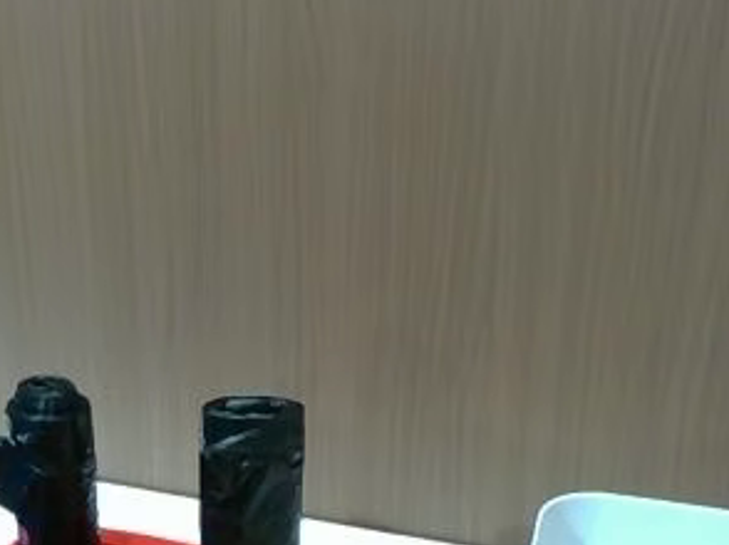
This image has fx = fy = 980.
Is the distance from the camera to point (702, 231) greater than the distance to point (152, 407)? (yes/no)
No.

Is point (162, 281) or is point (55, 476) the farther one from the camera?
Point (162, 281).

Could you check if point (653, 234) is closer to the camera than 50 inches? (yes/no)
Yes.

